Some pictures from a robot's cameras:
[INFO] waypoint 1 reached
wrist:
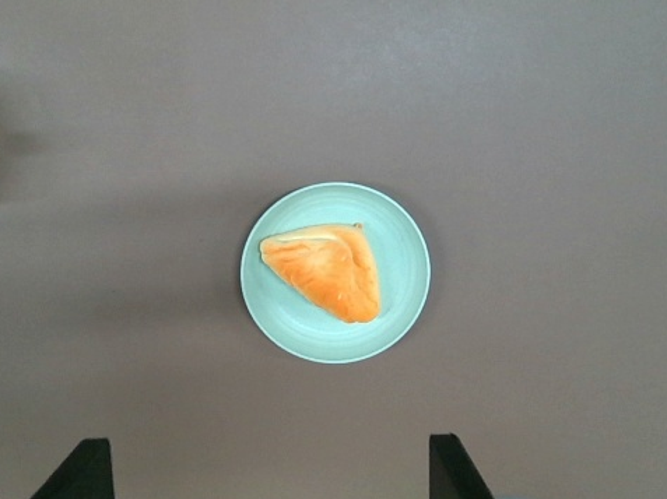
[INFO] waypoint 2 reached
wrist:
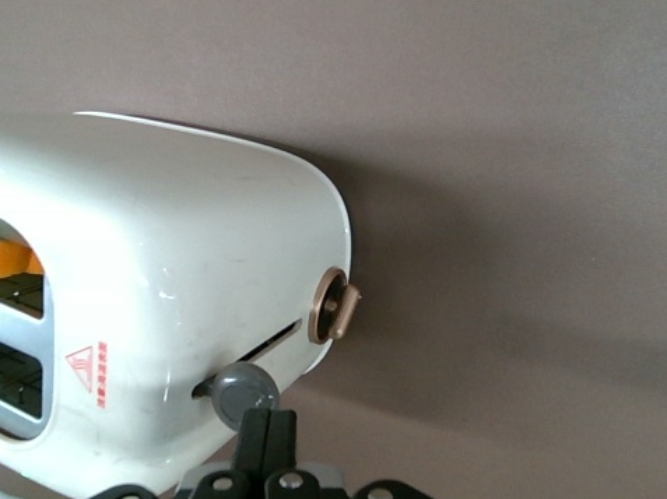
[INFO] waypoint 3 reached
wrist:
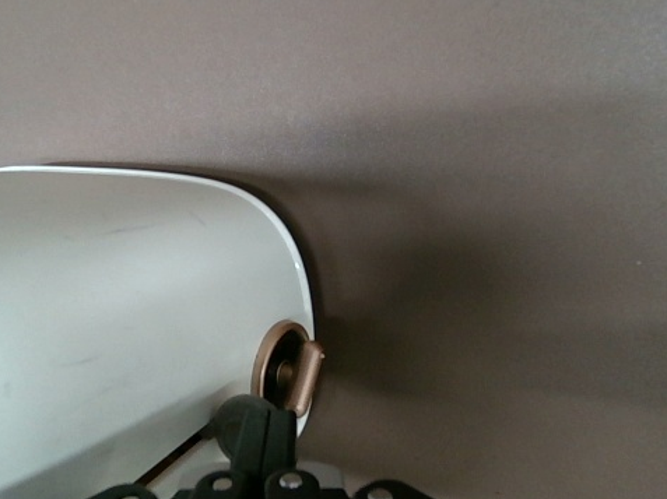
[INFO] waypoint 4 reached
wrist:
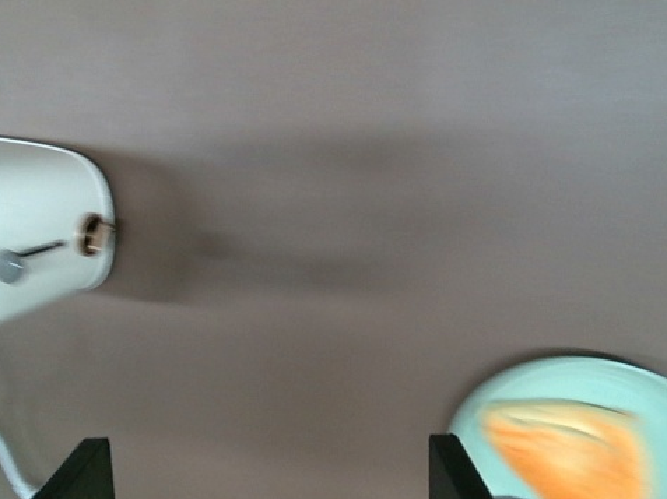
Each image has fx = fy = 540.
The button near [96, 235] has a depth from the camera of 46 centimetres.
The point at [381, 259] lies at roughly 45 centimetres from the camera.
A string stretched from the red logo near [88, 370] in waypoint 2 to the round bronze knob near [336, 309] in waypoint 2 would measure 13 centimetres.
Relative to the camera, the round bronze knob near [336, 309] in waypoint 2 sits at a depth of 27 centimetres.
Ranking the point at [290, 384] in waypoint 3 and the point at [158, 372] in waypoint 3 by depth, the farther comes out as the point at [290, 384] in waypoint 3.
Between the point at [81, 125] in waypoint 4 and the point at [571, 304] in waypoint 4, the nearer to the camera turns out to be the point at [571, 304] in waypoint 4.
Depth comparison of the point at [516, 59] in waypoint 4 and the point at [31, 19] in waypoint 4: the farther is the point at [31, 19] in waypoint 4.
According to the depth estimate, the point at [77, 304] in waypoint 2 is 17 centimetres from the camera.
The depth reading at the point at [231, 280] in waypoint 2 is 19 centimetres.
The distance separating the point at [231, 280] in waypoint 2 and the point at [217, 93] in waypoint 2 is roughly 17 centimetres.
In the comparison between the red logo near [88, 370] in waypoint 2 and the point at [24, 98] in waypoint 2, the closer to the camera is the red logo near [88, 370] in waypoint 2.
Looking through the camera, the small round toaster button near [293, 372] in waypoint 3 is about 21 centimetres away.
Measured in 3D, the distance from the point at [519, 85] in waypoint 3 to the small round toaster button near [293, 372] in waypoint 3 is 13 centimetres.
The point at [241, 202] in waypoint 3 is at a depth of 22 centimetres.
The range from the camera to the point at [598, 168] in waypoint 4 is 39 centimetres.
